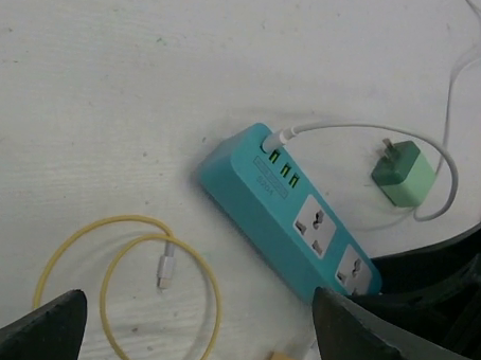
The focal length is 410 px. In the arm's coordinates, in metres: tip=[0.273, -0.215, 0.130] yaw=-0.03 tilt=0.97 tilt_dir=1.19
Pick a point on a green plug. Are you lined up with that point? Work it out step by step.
Green plug: pixel (403, 173)
Spot straight below the gripper: (119, 273)
Error right in the image ~ 0.227 m
Error up in the image ~ 0.079 m
Image right, in the arm's axes = (cos(yaw), sin(yaw)) = (cos(-0.03), sin(-0.03)) = (1.000, -0.030)
Image up, in the arm's axes = (-sin(yaw), cos(yaw)) = (0.030, 1.000)
Move = error right * image right + error up * image up = 0.227 * (1.000, -0.030) + 0.079 * (0.030, 1.000) = (0.229, 0.072) m
New position = tip + move = (0.273, -0.215) + (0.229, 0.072) = (0.502, -0.143) m
Distance to move = sqrt(0.229**2 + 0.072**2) = 0.240 m
Lined up (within 0.02 m)? 0.240 >= 0.02, so no
